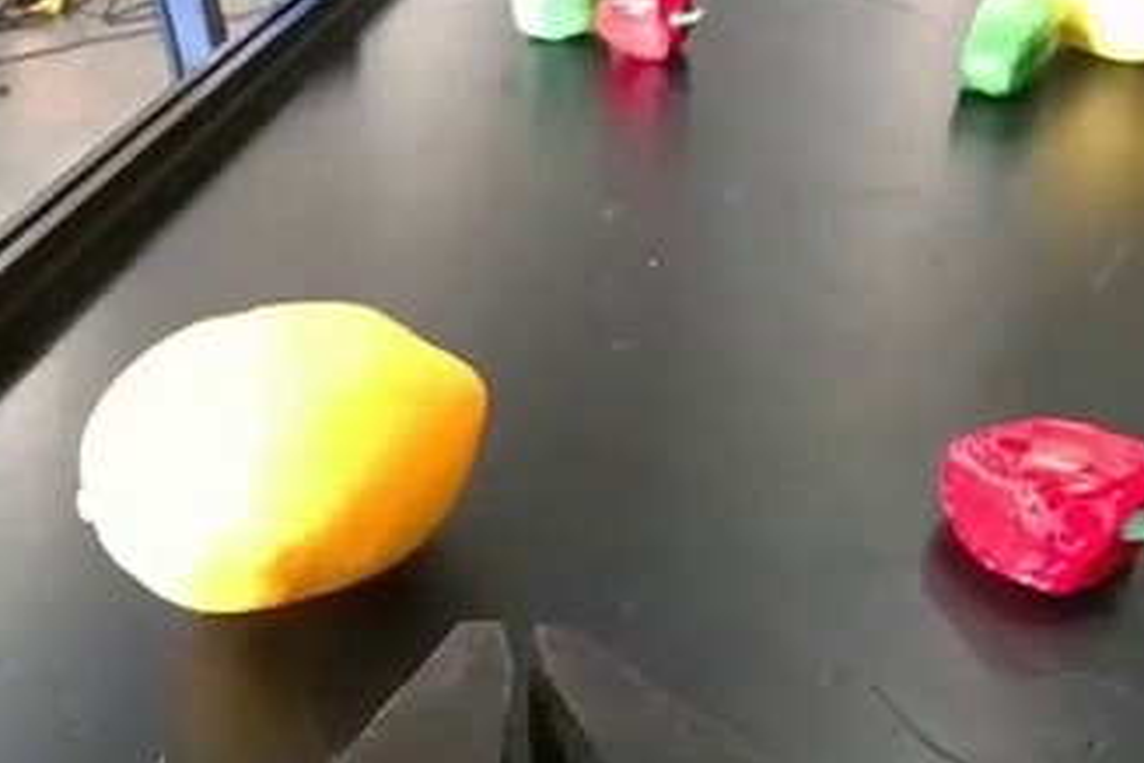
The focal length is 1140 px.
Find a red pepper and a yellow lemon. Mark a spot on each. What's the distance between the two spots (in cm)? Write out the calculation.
Red pepper: at (1051, 481), depth ≈ 20.2 cm
Yellow lemon: at (281, 435), depth ≈ 20.3 cm
Gap in the image plane ≈ 13.8 cm
Depth gap = 20.3 − 20.2 = 0.1 cm
Distance = √(gap in the image plane² + depth gap²) = √(13.8² + 0.1²) = 13.8 cm
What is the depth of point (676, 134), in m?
0.38
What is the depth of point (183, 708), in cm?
21.8
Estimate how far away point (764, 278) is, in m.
0.30
